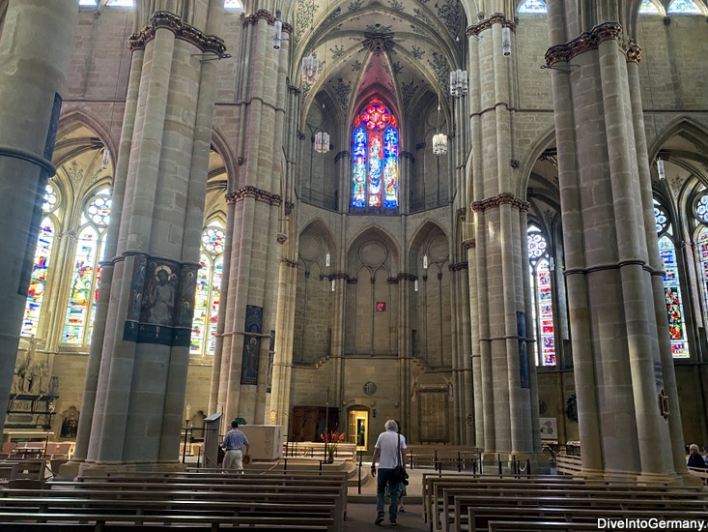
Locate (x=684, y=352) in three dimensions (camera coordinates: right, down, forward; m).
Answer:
(16.22, 4.24, 28.37)

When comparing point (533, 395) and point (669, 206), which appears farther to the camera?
point (669, 206)

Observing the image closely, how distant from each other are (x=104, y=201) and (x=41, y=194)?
26.5 meters

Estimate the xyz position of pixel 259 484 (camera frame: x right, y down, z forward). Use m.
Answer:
(-1.32, 3.05, 8.24)

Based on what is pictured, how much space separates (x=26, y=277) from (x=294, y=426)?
26776mm

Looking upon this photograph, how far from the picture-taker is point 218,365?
2096 cm

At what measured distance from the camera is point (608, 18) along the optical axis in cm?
1292

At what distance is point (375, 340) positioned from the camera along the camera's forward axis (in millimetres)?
36460

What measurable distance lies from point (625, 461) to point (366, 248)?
27896 mm

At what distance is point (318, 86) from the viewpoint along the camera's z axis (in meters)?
36.3

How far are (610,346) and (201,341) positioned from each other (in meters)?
26.5

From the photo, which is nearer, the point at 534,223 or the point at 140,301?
the point at 140,301

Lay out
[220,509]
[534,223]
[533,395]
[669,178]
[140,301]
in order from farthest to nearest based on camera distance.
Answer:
[534,223]
[669,178]
[533,395]
[140,301]
[220,509]

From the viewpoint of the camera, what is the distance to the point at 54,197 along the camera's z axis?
31178mm

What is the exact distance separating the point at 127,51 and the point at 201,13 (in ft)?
34.9

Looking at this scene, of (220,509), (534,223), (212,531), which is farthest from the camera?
(534,223)

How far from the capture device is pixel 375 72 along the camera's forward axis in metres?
38.0

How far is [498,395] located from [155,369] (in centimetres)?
1354

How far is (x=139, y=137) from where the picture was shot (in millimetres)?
12732

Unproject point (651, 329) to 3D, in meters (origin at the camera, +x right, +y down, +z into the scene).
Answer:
(5.90, 1.25, 11.46)

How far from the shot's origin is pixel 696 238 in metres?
29.0

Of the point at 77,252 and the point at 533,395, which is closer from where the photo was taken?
the point at 533,395

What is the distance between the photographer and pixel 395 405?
113 feet
